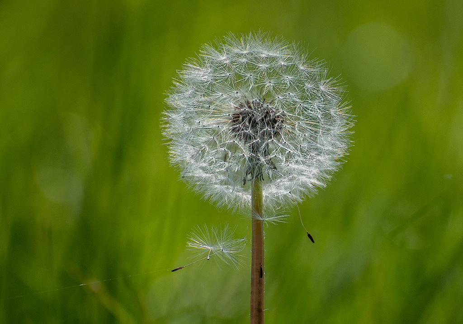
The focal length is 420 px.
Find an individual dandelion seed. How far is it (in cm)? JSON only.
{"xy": [217, 244], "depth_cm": 9.4}
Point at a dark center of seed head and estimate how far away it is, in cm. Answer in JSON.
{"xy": [256, 121], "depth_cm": 8.9}
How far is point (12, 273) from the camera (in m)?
0.110
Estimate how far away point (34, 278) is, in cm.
11.1
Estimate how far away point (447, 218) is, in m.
0.123
